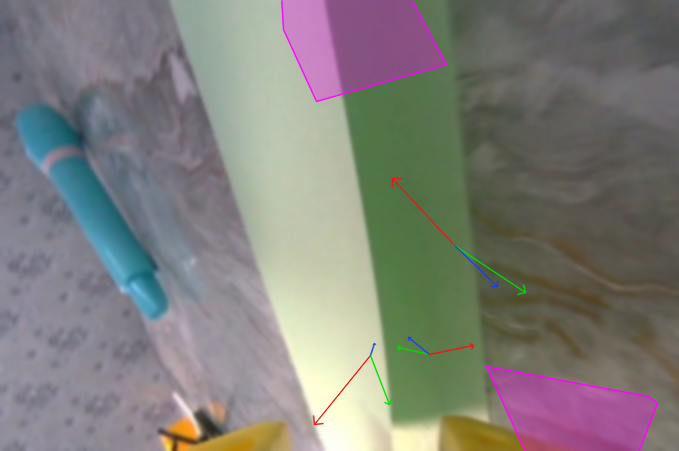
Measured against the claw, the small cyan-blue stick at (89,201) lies left.
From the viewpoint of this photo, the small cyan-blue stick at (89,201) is 387 mm away.
